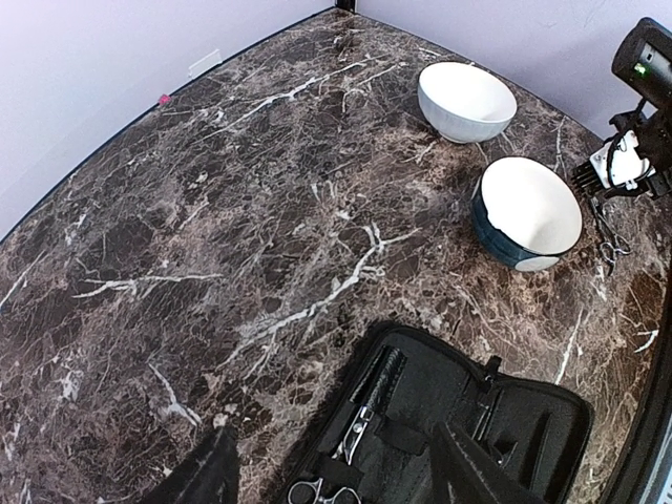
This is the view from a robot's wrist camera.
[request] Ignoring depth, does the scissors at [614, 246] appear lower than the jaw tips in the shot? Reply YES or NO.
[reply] NO
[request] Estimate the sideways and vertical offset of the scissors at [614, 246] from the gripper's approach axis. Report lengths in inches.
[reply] Right: 13.6 in, then down: 1.7 in
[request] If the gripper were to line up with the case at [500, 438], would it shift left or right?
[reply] Right
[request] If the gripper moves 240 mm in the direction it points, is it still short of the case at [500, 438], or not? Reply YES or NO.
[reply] NO
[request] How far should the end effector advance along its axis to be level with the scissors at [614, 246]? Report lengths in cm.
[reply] 25.5 cm
